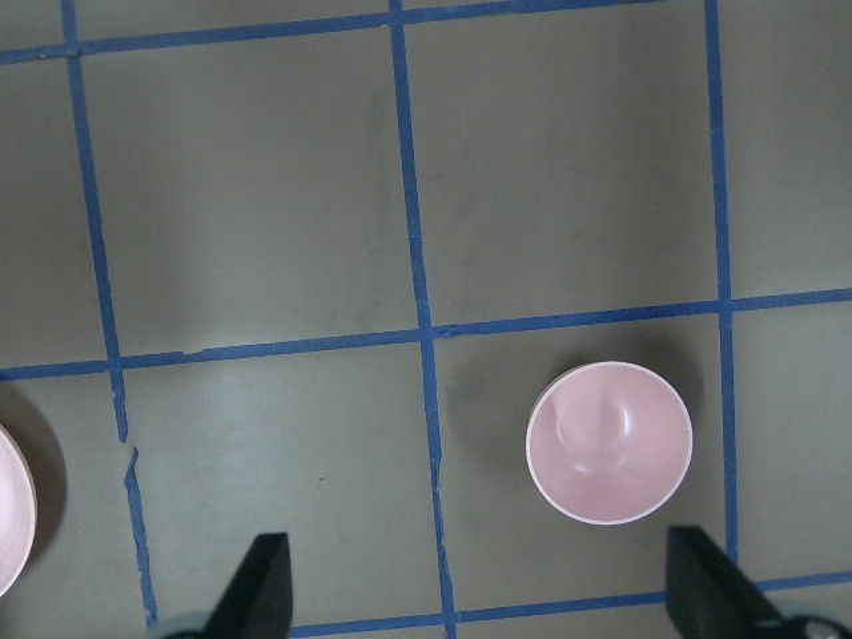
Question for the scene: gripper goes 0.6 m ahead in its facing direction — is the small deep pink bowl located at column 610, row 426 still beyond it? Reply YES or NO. NO.
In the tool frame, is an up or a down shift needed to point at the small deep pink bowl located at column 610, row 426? Down.
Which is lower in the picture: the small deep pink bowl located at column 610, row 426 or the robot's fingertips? The robot's fingertips.
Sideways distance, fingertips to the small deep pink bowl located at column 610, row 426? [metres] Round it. Right: 0.13 m.
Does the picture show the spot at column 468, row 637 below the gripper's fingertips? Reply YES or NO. YES.
